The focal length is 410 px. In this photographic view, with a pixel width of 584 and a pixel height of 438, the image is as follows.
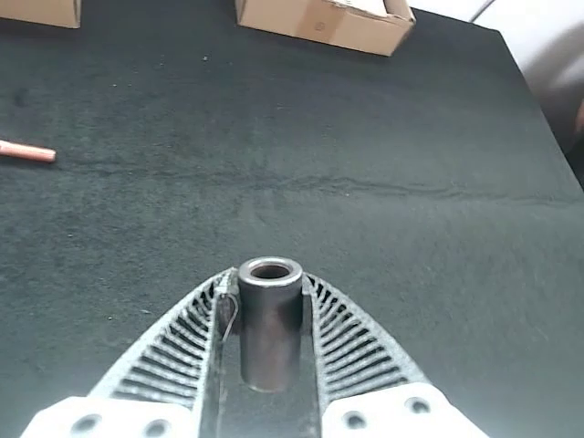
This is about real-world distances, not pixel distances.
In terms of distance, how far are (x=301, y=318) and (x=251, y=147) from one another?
26.9 centimetres

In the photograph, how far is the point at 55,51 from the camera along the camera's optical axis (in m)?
0.358

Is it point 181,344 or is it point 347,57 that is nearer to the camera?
point 181,344

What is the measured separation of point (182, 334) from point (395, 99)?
438 mm

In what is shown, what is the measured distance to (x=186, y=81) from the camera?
39.0 centimetres

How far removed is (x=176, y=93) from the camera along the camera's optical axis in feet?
1.242

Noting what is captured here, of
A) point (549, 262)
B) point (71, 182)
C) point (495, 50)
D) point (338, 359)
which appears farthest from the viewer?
point (495, 50)

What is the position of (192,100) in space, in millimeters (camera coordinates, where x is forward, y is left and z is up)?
(381, 89, 102)

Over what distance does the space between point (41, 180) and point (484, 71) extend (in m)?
0.553

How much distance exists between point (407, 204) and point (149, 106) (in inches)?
10.05

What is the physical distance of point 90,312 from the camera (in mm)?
267

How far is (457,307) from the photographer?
0.362 m

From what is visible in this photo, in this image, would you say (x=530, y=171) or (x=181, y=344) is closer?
(x=181, y=344)

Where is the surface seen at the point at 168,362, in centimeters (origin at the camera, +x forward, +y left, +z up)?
(9.2, 2.7, -3.3)

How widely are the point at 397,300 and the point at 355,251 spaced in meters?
0.053

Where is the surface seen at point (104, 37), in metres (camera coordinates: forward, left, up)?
(0.383, 0.170, 0.160)

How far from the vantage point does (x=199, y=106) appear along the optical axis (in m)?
0.380

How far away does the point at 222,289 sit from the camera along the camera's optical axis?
4.75 inches

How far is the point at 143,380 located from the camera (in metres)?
0.087

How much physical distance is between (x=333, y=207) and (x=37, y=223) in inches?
9.06

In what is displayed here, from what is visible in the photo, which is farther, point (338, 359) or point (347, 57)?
point (347, 57)

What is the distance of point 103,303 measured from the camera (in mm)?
272

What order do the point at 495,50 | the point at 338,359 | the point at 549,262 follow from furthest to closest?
the point at 495,50 > the point at 549,262 > the point at 338,359
